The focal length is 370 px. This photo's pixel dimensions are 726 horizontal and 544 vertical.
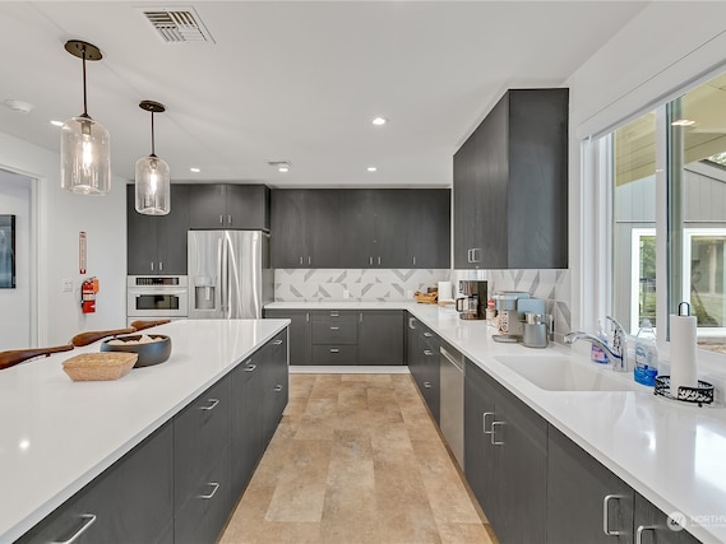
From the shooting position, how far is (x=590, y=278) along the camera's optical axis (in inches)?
85.8

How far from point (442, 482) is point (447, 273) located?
137 inches

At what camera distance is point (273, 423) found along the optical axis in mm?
2966

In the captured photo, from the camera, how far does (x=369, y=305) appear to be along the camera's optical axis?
205 inches

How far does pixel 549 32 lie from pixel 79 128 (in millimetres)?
2360

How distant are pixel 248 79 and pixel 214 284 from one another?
10.5ft

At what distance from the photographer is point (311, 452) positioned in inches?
108

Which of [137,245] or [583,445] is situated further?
[137,245]

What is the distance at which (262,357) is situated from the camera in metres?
2.51

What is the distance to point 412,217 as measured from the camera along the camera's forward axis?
5.34 meters

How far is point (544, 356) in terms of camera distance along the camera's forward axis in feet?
6.85

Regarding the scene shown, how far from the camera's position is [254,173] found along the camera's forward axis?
14.9ft

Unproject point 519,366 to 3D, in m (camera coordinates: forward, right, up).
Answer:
(2.06, 0.86, -0.52)

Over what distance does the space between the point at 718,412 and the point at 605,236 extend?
3.72ft

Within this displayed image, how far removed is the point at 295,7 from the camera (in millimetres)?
1610

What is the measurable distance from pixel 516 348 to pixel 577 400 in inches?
36.0

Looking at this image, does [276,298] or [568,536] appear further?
[276,298]

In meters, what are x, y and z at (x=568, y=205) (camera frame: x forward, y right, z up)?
(2.29, 1.24, 0.40)

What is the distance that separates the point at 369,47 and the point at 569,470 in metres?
2.03

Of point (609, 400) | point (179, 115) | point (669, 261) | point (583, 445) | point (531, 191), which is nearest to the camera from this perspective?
point (583, 445)

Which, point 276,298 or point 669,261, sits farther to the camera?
point 276,298

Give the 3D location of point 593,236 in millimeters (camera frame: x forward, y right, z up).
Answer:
(2183, 1332, 207)

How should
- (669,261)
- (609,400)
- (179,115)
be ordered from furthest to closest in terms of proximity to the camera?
(179,115) → (669,261) → (609,400)
